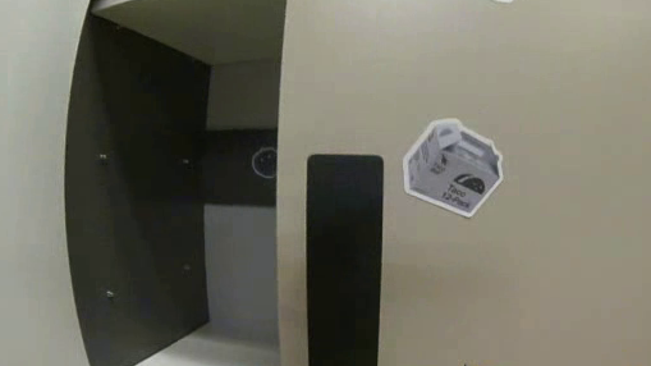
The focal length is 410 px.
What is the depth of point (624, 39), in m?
0.17
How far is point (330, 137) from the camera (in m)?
0.19
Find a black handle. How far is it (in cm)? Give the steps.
Position in the image: (340, 174)
Edges: (306, 294), (379, 294)
Apparent size = 379 - 306 = 73 px
Actual size ≈ 3.0 cm
Distance from the camera = focal length * actual size / apparent size = 410 * 3.0 / 73 = 16.8 cm
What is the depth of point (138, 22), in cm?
32.2
